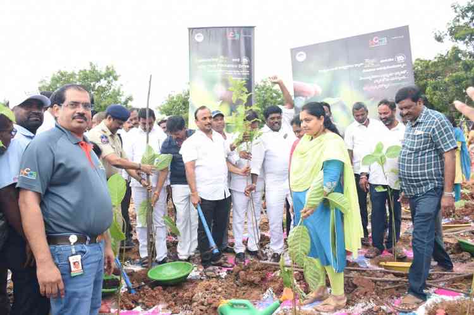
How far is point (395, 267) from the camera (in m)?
3.703
